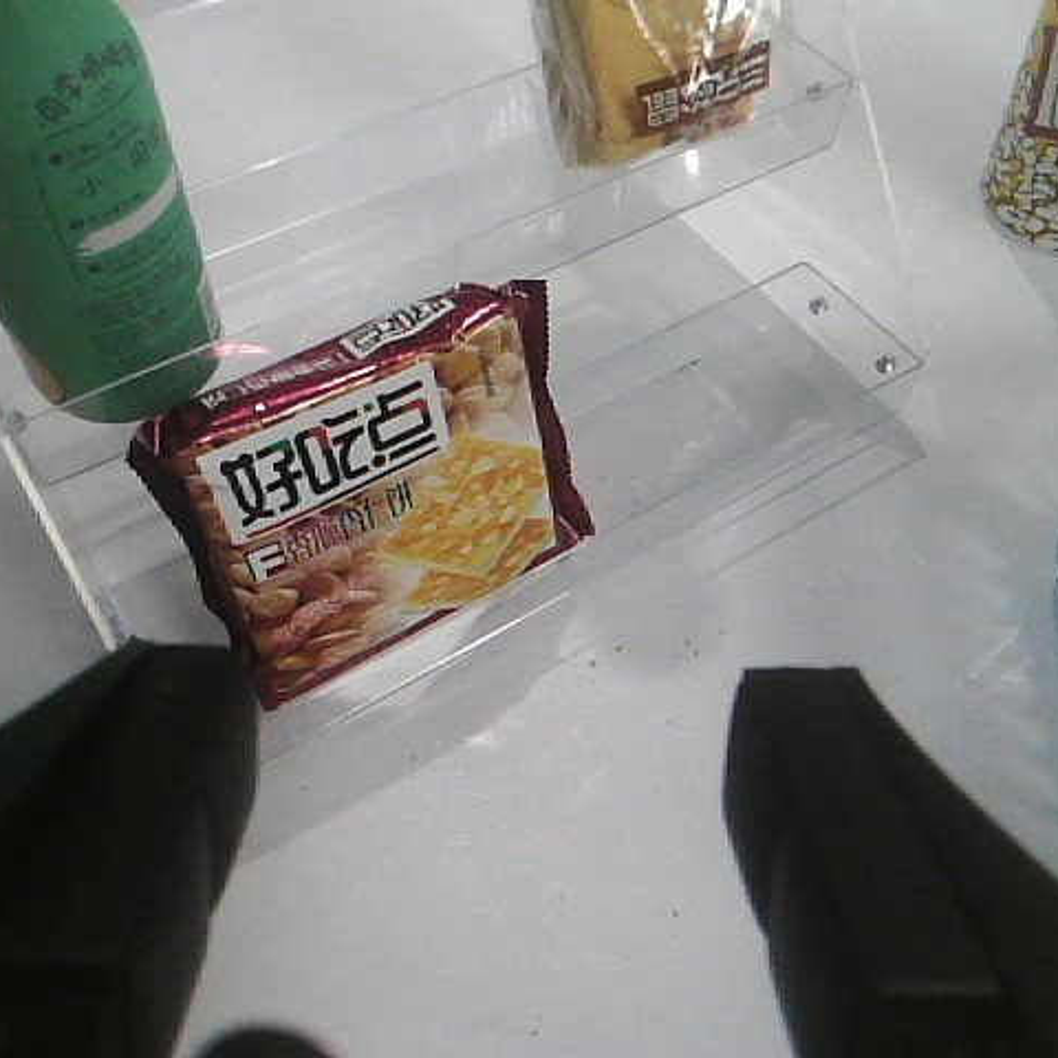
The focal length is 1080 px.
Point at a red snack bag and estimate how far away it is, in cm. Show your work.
Location: (362, 486)
Edges: (199, 570), (544, 388)
Size in the image = √((544 - 199)² + (570 - 388)²) = 390 px
True size ≈ 13.2 cm
Depth = focal length · true size / size in the image = 1080 · 13.2 / 390 = 36.6 cm
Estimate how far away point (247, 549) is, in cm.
34.4
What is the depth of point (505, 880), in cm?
37.1
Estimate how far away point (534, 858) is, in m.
0.375
